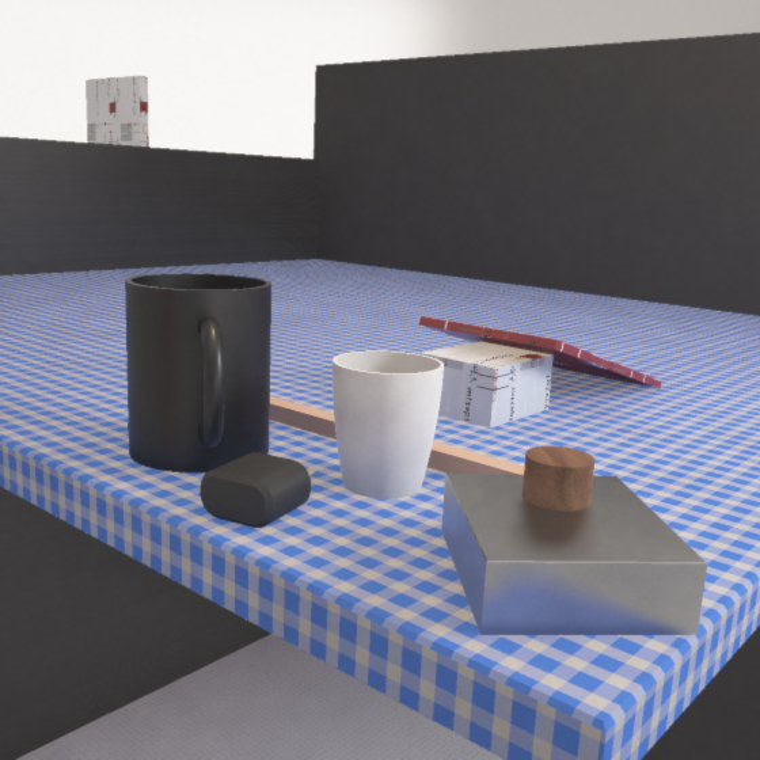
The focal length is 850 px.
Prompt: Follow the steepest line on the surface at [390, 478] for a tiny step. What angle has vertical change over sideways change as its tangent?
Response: 79°

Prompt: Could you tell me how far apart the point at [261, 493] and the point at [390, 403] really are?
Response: 8 centimetres

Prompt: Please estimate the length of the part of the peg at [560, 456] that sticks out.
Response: 2 centimetres

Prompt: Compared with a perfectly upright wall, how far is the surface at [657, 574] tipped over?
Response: 0°

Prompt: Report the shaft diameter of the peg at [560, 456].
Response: 3 centimetres

